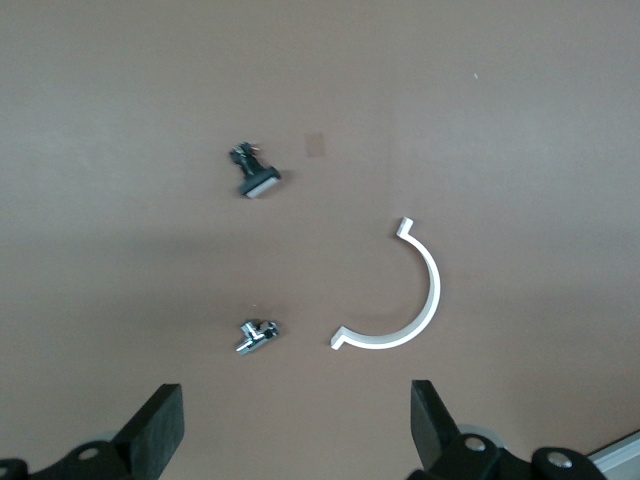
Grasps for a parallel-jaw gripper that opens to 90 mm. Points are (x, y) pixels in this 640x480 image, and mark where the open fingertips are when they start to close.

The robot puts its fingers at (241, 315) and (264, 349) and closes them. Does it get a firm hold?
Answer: Yes

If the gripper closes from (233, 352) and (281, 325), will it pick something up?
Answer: Yes

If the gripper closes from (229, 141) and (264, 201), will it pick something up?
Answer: Yes

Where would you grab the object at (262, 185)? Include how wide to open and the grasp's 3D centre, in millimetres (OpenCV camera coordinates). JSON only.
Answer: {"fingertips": [[235, 191], [279, 161]], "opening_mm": 67, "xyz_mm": [-82, -85, 487]}

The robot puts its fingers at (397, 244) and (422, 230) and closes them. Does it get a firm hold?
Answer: No

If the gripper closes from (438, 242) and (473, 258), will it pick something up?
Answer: No

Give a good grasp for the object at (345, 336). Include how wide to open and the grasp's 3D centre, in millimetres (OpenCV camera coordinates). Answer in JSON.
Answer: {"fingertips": [[413, 309], [434, 320]], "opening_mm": 32, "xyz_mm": [133, 94, 512]}

